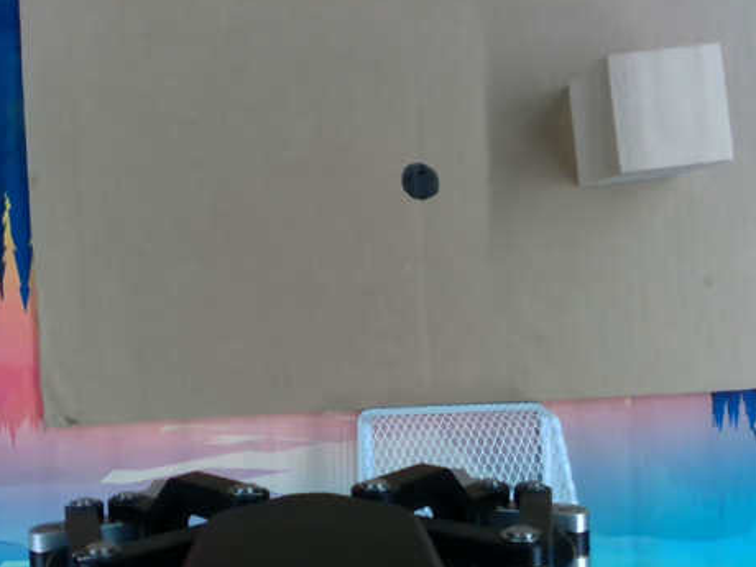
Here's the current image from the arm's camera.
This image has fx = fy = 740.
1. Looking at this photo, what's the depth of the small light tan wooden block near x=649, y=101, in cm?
38.2 centimetres.
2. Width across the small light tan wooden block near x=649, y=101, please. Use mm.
82 millimetres.
